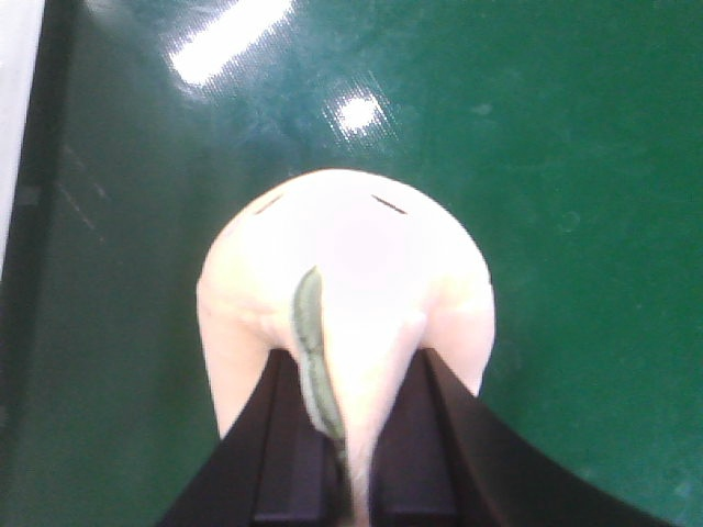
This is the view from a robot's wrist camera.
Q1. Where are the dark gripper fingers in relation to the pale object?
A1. The dark fingers are next to the lower part of the pale object, on either side of it.

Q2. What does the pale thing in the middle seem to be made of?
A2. Soft fabric, by the look of it

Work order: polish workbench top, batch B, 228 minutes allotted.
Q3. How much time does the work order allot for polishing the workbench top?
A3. 228 minutes

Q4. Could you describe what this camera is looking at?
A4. A pale, soft-looking, rounded object with a grey-green strip on it is seen up close, with dark gripper fingers at the bottom of the view. Behind it is a glossy dark green surface with bright light reflections, and a pale edge runs along the upper left.

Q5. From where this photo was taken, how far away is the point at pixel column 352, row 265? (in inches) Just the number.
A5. 4.1

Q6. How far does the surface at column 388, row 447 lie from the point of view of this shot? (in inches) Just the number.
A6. 3.4

